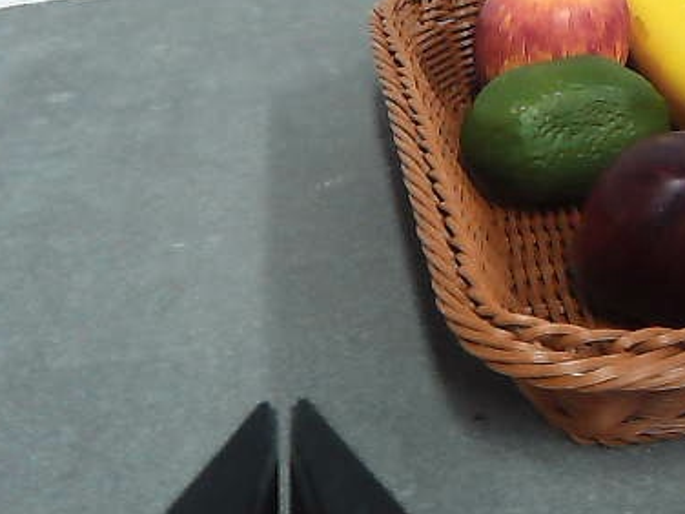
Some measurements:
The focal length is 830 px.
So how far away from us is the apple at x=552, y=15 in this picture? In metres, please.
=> The apple at x=552, y=15 sits about 0.361 m away.
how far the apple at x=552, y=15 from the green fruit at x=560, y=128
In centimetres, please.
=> Somewhere around 7.1 cm.
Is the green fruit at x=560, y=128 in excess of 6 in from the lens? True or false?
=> true
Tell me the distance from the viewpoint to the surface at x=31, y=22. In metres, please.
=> Maybe 0.662 m.
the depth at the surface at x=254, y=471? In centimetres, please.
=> Somewhere near 10.0 cm.
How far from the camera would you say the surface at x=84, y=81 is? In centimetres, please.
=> 53.6 cm.
